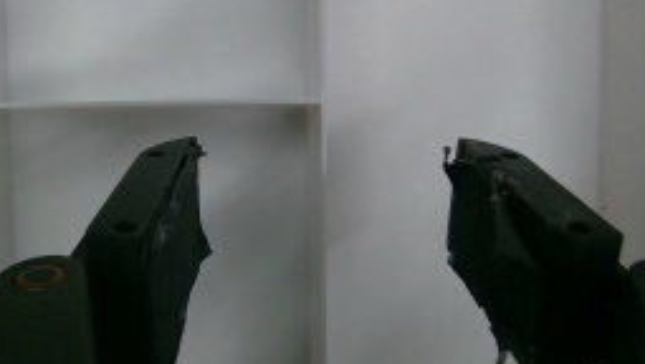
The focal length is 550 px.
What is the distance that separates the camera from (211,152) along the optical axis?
138mm

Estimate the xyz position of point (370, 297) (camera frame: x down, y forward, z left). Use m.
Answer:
(0.030, 0.147, -0.012)

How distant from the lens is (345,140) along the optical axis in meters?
0.142

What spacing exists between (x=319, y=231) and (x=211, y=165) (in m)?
0.032

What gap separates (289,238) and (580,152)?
0.080 metres

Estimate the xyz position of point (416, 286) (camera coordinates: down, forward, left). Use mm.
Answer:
(27, 149, -24)

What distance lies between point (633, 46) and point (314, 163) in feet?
0.276

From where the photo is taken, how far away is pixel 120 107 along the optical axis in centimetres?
13.4

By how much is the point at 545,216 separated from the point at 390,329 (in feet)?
0.266

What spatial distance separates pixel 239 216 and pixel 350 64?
0.159 feet

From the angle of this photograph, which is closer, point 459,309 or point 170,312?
point 170,312

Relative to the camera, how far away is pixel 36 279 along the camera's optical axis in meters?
0.067

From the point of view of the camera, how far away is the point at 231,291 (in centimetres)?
14.3

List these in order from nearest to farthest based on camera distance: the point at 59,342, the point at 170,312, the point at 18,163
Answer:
the point at 59,342
the point at 170,312
the point at 18,163

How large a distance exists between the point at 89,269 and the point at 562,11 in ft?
0.433

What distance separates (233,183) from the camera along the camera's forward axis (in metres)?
0.140

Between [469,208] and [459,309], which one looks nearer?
[469,208]

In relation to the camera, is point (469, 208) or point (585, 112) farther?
point (585, 112)

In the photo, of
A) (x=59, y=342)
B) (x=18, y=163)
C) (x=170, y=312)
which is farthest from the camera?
(x=18, y=163)

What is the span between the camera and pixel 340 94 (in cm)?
14.1

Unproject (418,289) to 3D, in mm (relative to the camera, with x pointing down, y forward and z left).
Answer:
(28, 149, -25)

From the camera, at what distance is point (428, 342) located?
151 mm

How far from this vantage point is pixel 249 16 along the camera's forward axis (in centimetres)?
13.6
